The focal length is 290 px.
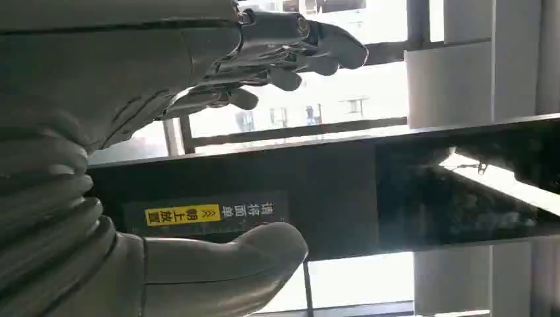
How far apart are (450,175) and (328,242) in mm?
155

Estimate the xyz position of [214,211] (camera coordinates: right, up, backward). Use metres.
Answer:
(-0.079, -0.053, -0.311)

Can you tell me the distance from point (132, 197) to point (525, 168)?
0.438 metres

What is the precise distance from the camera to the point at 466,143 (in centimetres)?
31.2

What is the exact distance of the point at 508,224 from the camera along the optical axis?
0.320m

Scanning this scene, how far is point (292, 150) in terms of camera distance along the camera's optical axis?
307 millimetres

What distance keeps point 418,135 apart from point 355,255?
0.150 metres

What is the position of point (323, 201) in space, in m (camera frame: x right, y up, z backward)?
(0.040, -0.042, -0.312)

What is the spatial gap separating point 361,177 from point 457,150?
0.112m

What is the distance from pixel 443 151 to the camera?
1.023 ft

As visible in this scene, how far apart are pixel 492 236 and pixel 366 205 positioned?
152 mm

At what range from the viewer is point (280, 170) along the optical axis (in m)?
0.308

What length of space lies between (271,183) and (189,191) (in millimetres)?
90

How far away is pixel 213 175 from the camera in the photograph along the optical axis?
12.08 inches

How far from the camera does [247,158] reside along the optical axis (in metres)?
0.305

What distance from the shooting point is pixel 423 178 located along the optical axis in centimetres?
31.3

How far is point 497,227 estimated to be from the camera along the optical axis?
1.050ft

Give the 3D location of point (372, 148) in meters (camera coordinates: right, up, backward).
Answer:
(0.093, 0.016, -0.309)
